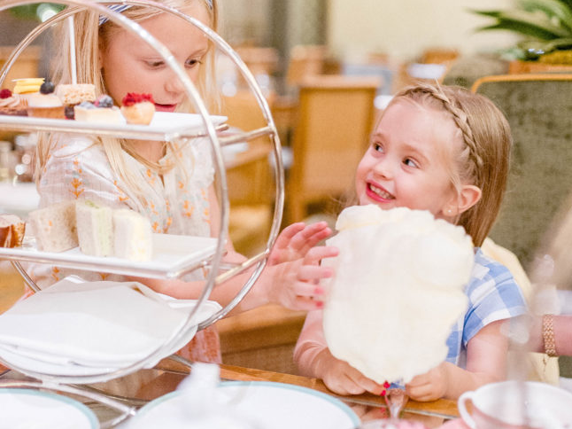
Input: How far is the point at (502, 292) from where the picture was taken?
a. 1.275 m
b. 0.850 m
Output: a
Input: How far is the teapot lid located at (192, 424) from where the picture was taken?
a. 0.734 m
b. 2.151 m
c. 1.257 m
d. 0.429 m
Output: a
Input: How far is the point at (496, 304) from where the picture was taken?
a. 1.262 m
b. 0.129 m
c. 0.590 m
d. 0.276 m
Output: a
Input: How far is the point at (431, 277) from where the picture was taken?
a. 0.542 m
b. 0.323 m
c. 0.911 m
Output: c
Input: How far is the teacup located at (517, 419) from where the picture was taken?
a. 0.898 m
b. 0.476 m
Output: a
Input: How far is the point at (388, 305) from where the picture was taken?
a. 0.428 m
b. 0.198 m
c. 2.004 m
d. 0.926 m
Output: d
